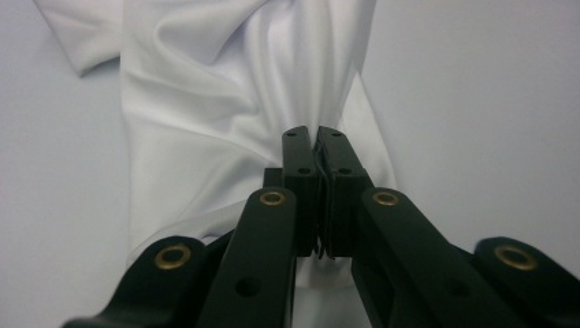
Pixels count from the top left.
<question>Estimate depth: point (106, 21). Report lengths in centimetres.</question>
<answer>approx. 13 centimetres</answer>
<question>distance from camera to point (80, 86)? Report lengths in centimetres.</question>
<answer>approx. 13 centimetres</answer>
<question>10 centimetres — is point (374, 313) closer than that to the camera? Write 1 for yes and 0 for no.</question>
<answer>1</answer>
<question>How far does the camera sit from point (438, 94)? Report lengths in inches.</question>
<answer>approx. 5 inches</answer>
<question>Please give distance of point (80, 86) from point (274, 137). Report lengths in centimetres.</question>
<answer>approx. 9 centimetres</answer>
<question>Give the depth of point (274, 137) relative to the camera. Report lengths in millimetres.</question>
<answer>approx. 107 millimetres</answer>
